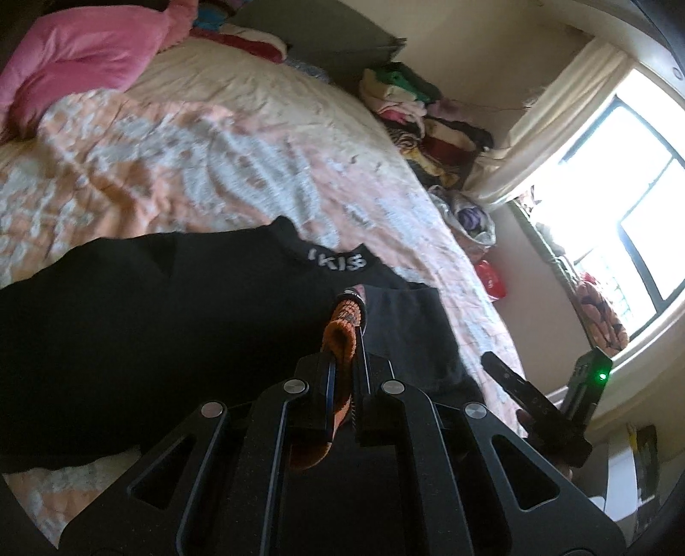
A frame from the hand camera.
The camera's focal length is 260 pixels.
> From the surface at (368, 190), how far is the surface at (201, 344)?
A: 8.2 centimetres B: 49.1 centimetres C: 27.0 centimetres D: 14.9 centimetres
B
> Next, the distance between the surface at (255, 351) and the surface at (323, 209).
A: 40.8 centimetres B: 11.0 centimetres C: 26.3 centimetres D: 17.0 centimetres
C
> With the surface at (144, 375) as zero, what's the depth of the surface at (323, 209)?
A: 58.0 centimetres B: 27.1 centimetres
B
